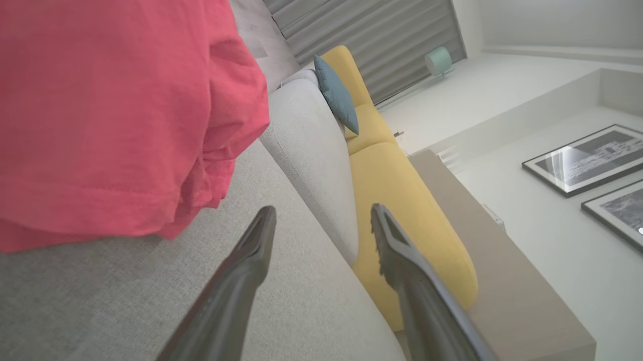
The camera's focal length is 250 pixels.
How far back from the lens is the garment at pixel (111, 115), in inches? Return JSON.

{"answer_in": 3.5}

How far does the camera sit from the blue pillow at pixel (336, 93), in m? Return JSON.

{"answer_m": 1.676}

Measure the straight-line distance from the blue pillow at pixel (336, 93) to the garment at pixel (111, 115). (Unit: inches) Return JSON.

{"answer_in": 67.8}

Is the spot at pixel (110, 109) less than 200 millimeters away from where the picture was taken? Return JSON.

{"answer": true}

